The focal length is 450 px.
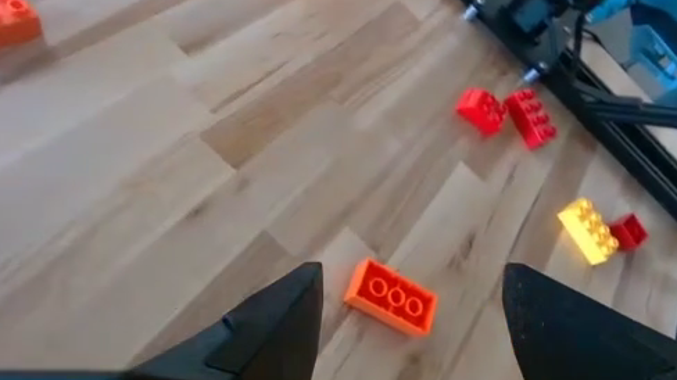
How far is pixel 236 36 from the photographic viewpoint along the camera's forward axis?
391 millimetres

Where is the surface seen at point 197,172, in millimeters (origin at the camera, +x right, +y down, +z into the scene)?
(-99, -12, 330)

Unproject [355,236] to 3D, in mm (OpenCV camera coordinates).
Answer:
(15, 37, 356)

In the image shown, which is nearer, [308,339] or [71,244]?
[308,339]

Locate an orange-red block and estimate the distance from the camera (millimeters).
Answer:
(389, 296), 322 millimeters

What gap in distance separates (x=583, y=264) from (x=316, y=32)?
35.4 cm

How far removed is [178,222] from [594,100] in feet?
1.607

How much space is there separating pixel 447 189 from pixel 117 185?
0.877ft

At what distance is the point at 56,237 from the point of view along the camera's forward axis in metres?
0.281

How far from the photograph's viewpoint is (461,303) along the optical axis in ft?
1.207

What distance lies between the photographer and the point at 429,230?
385mm

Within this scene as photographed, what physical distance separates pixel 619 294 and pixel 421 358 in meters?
0.261

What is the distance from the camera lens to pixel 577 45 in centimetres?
52.8

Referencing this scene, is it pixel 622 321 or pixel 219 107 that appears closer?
pixel 622 321

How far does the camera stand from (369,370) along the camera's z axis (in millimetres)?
316

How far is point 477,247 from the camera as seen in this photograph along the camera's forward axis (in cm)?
39.8

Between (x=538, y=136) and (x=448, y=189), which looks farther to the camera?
(x=538, y=136)

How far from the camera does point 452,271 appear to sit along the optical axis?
1.237 feet
